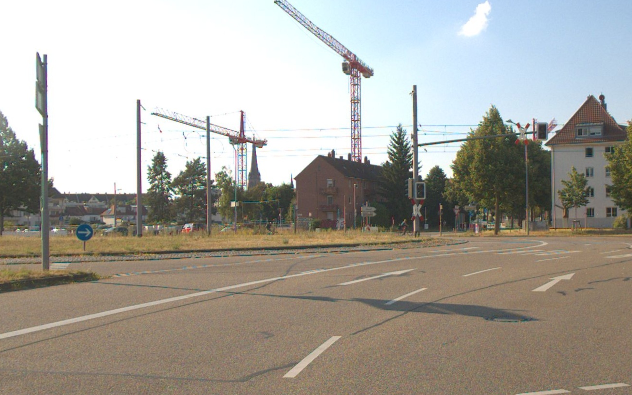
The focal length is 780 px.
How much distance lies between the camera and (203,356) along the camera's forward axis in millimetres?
8568

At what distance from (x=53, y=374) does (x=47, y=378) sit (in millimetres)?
121

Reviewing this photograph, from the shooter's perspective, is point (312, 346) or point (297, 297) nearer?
point (312, 346)

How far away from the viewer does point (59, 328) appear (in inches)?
433

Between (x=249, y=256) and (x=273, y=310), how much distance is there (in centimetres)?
1547

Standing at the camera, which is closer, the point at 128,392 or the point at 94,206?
the point at 128,392

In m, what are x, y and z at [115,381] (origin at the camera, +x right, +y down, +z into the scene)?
(-1.84, 1.62, 7.32)

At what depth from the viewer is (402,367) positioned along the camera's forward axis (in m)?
7.89

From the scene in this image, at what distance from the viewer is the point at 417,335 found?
10.0 meters

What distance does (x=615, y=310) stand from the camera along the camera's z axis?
12.4 metres

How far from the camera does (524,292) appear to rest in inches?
599

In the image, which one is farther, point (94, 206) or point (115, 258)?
point (94, 206)

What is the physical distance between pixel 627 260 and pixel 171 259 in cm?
1508

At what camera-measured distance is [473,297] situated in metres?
14.5

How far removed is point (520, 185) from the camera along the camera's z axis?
73.6m

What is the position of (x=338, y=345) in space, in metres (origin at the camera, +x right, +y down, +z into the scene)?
(0.27, 1.69, 9.38)

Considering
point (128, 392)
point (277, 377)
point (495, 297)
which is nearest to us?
point (128, 392)

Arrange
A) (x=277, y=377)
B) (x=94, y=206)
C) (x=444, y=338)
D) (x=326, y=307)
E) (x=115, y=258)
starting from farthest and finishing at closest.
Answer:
(x=94, y=206), (x=115, y=258), (x=326, y=307), (x=444, y=338), (x=277, y=377)

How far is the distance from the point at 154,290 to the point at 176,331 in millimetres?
6001

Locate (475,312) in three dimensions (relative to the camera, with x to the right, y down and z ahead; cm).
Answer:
(256, 176, 1234)

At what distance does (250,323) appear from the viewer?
446 inches

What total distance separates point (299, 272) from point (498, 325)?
1058 centimetres

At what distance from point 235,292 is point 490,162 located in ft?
206
